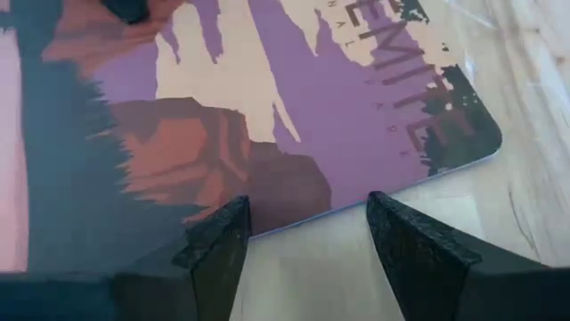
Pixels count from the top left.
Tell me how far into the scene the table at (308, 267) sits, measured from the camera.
9.8 cm

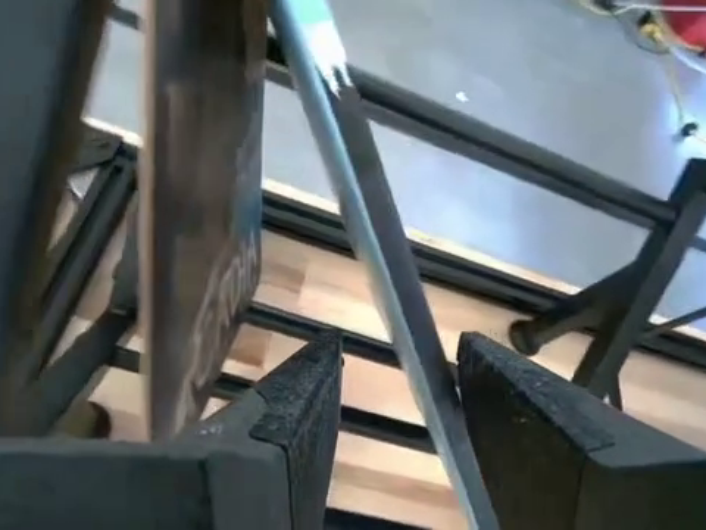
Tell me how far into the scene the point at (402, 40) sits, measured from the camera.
197.6 cm

